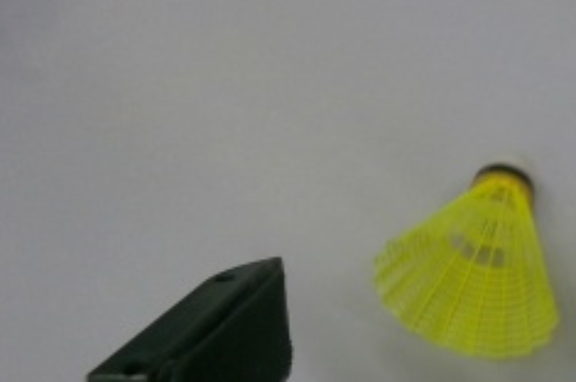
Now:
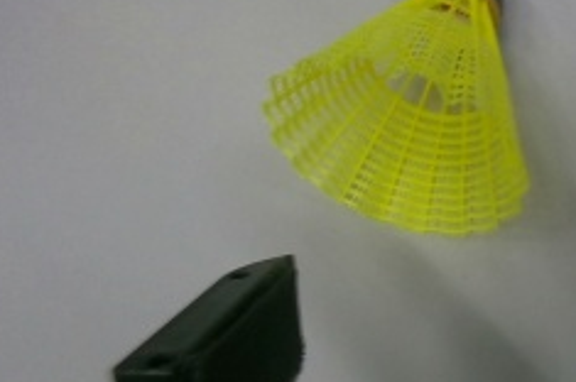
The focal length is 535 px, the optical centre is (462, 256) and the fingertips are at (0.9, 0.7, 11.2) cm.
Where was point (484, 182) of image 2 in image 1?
[521, 318]
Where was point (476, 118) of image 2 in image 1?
[514, 271]
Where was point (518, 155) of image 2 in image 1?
[549, 298]
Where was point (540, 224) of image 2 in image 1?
[565, 354]
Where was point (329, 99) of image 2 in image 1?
[412, 255]
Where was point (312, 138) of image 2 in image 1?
[397, 281]
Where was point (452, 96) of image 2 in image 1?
[496, 255]
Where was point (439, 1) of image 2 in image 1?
[491, 192]
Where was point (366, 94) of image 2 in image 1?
[435, 252]
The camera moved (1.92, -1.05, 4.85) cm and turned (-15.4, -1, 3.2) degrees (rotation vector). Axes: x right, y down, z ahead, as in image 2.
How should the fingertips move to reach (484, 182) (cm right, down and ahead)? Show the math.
In image 1: (521, 318)
Lens distortion: small
With the camera's turn undone = (521, 318) rotated by (15.4, 1, -3.2) degrees = (530, 170)
Shift in x = 530 - 484 = 46 px
Pixels from centre = 530 - 462 = 68 px
Depth = (focal length × move right - pixels from centre × move ahead) / shift = (535 × 1.92 - 68 × 4.85) / 46 = (1027.2 - 329.8) / 46 = 697.4 / 46 = 15.2 cm
Right of the camera = (x - centre x) × depth / focal length = (484 - 462) × 15.2 / 535 = 0.6 cm
Down from the camera = (y - centre y) × depth / focal length = (182 - 256) × 15.2 / 535 = -2.1 cm
From the fingertips = (right, down, depth) - fingertips = (0.6, -2.1, 15.2) - (0.9, 0.7, 11.2) = (-0.3, -2.8, 4.0) cm
If I closed now, would that point be between the fingertips? no
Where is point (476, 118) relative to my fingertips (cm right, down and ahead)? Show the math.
In image 1: (514, 271)
Lens distortion: small
With the camera's turn undone = (514, 271) rotated by (15.4, 1, -3.2) degrees = (522, 121)
Shift in x = 522 - 476 = 46 px
Pixels from centre = 522 - 462 = 60 px
Depth = (focal length × move right - pixels from centre × move ahead) / shift = (535 × 1.92 - 60 × 4.85) / 46 = (1027.2 - 291) / 46 = 736.2 / 46 = 16.0 cm
Right of the camera = (x - centre x) × depth / focal length = (476 - 462) × 16.0 / 535 = 0.4 cm
Down from the camera = (y - centre y) × depth / focal length = (118 - 256) × 16.0 / 535 = -4.1 cm
From the fingertips = (right, down, depth) - fingertips = (0.4, -4.1, 16.0) - (0.9, 0.7, 11.2) = (-0.5, -4.8, 4.8) cm
If I closed now, would that point be between the fingertips? no
